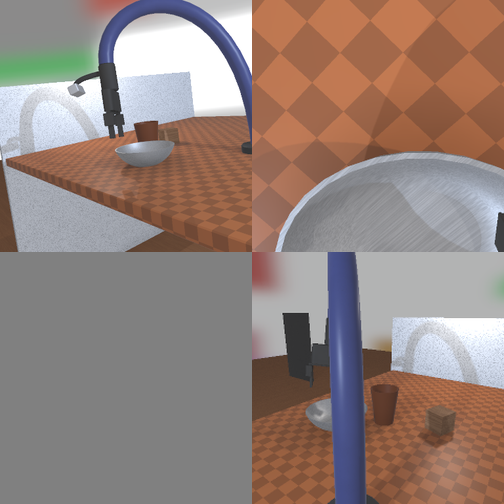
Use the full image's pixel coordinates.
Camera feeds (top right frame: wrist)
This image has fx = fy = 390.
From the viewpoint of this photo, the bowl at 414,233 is 25 centimetres away.
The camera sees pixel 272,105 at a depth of 23 centimetres.
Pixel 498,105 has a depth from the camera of 21 centimetres.
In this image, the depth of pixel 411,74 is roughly 21 centimetres.
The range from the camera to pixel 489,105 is 21 centimetres.
